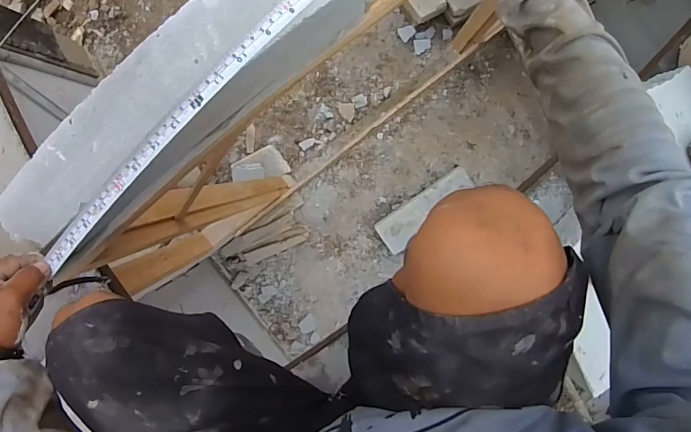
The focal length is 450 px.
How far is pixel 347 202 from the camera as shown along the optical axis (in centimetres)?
263.8

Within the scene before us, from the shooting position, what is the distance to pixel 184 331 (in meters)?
0.341

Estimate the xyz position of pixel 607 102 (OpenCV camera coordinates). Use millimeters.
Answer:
(195, -79, 283)

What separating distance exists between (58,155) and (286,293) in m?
2.375

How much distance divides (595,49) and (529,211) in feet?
0.469

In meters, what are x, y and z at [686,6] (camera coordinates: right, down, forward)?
(1.382, -0.787, 1.254)

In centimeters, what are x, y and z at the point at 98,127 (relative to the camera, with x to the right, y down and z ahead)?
(-24.6, -8.2, 39.1)

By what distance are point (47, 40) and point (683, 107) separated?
2.928 meters

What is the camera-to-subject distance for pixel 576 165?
0.321m

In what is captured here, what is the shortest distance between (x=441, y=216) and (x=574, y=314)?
12.0 centimetres

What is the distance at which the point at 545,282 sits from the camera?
9.81 inches

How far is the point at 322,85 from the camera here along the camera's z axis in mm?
2618

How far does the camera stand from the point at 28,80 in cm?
171.4

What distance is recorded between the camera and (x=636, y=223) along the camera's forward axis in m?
0.254

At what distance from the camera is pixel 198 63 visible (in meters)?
0.381

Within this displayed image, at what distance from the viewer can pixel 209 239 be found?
209.1 cm

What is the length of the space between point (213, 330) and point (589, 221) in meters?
0.335
